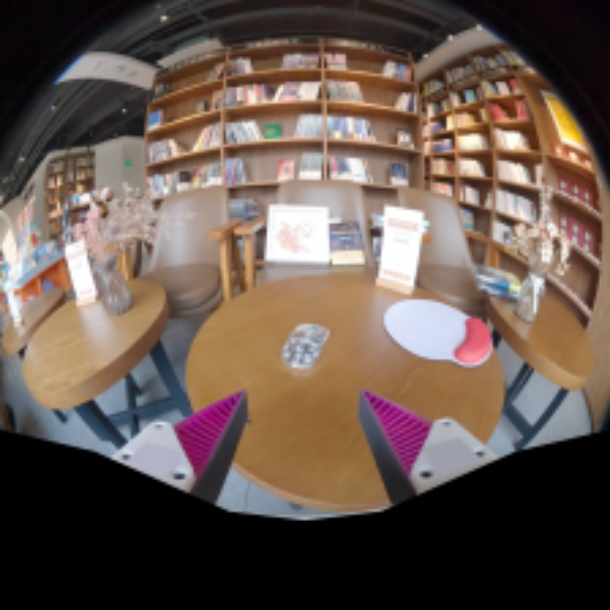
In terms of distance to the camera, which is greater: the surface at 363,458 or the surface at 390,162? That's the surface at 390,162.
Is the surface at 418,341 nearer the camera than the surface at 230,232, or is it the reverse? That would be the surface at 418,341.
How far from the camera would you say the surface at 189,461 is? Approximately 2.8 inches.
What's the camera's distance to the surface at 273,134? About 69.4 inches from the camera.
Distance of the surface at 295,156 from the lens? 76.8 inches, roughly.
